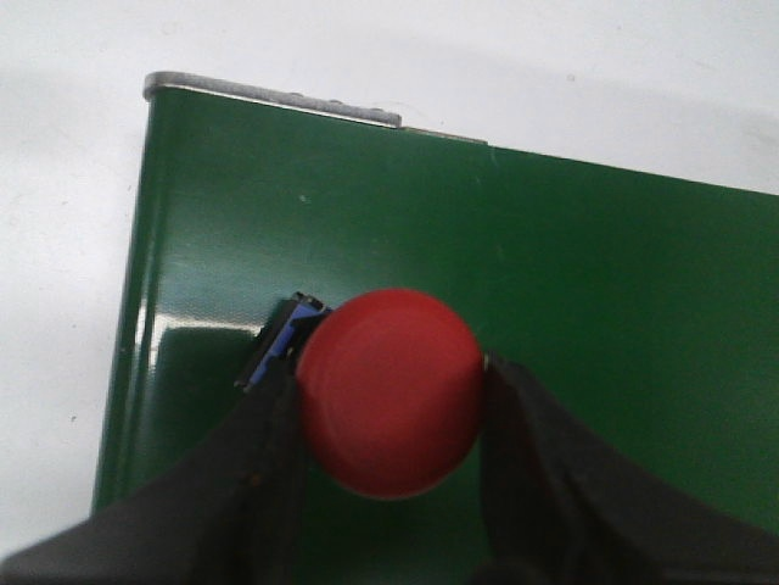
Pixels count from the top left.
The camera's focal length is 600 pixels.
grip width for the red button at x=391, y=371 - 36 millimetres
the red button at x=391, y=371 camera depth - 116 millimetres
